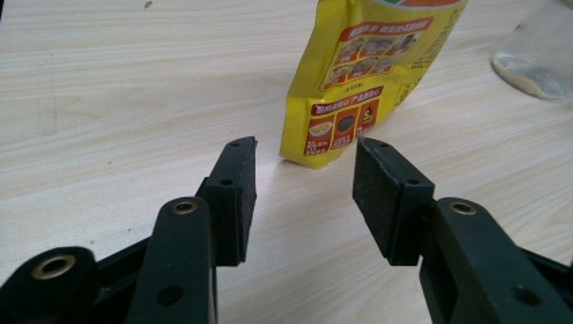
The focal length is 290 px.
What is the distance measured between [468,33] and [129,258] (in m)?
0.435

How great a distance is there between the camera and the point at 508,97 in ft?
0.932

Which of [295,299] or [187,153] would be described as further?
[187,153]

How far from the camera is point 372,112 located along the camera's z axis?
0.602 ft

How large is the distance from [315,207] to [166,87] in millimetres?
139

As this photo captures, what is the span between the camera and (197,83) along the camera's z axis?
223 mm

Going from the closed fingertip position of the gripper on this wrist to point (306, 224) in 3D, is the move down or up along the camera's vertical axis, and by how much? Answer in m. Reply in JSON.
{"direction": "down", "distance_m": 0.033}

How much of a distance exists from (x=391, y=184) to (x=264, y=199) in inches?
3.92

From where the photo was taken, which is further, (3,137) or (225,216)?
(3,137)

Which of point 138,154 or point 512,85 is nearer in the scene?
point 138,154

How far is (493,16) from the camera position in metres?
0.410

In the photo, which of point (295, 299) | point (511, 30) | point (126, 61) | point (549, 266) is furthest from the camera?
point (511, 30)

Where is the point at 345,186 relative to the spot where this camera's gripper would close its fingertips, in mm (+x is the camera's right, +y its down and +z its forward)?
(27, 14, 74)

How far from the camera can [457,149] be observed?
225 millimetres

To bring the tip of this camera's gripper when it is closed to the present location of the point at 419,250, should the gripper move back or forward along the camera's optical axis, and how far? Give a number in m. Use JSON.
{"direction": "back", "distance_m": 0.029}

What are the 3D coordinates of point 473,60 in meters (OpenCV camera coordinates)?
(0.206, -0.113, 0.320)

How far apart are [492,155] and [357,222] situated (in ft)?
0.453

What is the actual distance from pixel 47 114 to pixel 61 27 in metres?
0.102

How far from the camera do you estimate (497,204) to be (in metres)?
0.198

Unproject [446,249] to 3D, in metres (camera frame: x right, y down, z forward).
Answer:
(0.036, 0.020, 0.066)

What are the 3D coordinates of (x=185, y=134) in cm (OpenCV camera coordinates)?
(-6.5, -1.8, 19.0)

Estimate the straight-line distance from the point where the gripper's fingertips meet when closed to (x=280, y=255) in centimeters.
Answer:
6.3

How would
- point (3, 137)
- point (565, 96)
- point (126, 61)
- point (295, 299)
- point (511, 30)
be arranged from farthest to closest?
point (511, 30) → point (565, 96) → point (126, 61) → point (3, 137) → point (295, 299)

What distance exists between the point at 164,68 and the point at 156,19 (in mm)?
73

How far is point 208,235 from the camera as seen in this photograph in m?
0.063

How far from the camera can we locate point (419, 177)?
82mm

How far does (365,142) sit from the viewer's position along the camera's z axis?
107 millimetres
